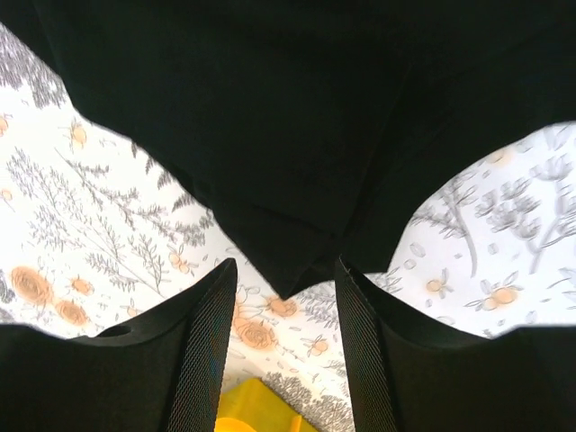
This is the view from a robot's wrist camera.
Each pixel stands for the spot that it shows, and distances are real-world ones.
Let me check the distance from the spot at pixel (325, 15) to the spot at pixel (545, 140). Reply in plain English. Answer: Looks like 5.0in.
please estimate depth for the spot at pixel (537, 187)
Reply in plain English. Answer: 7.4in from the camera.
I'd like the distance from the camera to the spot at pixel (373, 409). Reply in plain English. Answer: Close to 3.2in.
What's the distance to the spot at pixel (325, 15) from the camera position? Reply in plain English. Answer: 6.7in, roughly.
